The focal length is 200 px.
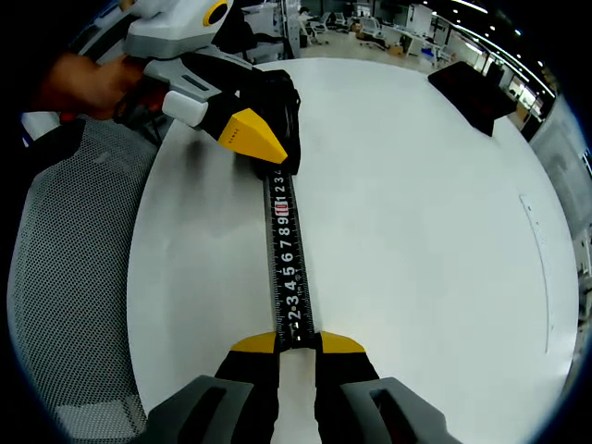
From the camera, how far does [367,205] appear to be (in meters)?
0.164

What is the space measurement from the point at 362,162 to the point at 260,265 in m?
0.141

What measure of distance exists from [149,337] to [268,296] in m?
0.128

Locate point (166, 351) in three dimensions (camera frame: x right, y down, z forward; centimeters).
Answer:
(-11.5, 10.2, 12.0)

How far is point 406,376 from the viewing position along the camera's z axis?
0.348ft

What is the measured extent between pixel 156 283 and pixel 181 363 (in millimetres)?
77

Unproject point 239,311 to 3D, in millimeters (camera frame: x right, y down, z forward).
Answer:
(-45, 57, 135)

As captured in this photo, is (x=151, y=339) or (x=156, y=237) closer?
(x=151, y=339)

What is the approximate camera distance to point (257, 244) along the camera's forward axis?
156 mm

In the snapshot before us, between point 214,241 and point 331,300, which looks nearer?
point 331,300

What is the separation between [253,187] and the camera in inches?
7.02

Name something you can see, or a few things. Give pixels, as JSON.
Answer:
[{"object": "grey mesh chair", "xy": [65, 278]}]

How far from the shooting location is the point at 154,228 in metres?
0.169

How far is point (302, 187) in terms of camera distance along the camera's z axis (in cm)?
17.6

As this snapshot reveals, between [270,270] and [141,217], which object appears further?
[141,217]

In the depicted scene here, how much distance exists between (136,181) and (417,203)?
0.349m

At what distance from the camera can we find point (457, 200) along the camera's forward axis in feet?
0.524

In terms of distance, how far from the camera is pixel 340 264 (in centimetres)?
14.6
